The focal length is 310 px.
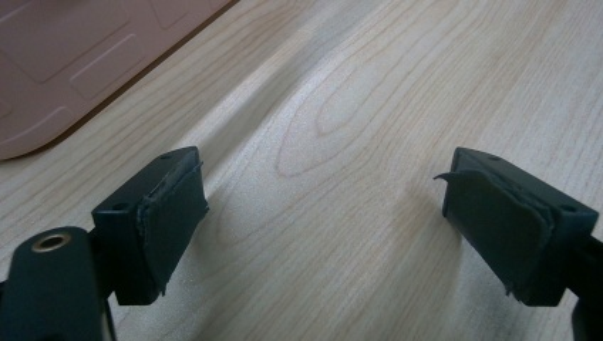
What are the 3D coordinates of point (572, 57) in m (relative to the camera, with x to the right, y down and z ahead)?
(0.115, -0.048, 0.130)

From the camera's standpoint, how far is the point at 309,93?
0.121 m

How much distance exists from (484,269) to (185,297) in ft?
0.297

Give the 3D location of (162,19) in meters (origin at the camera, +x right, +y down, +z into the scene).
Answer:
(-0.051, -0.056, 0.114)

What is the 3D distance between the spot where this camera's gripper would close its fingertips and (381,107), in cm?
3.4

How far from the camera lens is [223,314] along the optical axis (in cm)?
8.8

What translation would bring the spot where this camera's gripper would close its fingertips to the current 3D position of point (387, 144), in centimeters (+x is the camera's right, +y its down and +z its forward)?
(2.1, -1.2, 0.0)

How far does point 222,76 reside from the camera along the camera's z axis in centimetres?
12.5

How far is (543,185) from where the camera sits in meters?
0.069

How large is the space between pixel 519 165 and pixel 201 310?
4.57 inches

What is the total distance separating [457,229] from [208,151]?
88 mm

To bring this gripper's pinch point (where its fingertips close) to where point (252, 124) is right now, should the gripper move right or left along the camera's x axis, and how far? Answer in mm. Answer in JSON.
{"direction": "left", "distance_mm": 28}

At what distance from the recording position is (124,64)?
112 millimetres

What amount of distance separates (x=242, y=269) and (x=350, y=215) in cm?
3.8

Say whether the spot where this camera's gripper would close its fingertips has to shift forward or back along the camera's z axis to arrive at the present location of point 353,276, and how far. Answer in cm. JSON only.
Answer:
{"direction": "back", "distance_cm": 1.9}

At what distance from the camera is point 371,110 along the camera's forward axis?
11.8 cm

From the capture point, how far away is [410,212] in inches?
3.99

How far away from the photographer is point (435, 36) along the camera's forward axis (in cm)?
13.5

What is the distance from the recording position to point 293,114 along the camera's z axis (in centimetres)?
11.7

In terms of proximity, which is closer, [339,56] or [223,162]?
[223,162]

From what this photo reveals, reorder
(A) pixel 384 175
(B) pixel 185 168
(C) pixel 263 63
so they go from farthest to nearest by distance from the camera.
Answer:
(C) pixel 263 63
(A) pixel 384 175
(B) pixel 185 168

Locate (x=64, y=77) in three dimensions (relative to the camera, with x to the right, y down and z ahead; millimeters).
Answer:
(-75, -30, 97)

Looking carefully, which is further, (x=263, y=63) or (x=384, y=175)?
(x=263, y=63)

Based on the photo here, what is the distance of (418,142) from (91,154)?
118 millimetres

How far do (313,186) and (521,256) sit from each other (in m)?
0.060

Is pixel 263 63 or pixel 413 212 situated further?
pixel 263 63

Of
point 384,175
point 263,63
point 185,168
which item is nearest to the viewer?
point 185,168
